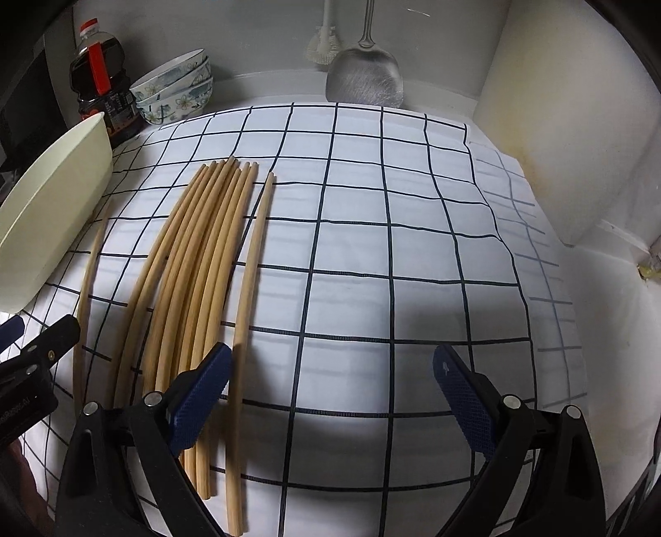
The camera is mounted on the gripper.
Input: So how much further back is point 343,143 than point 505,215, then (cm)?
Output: 2.8
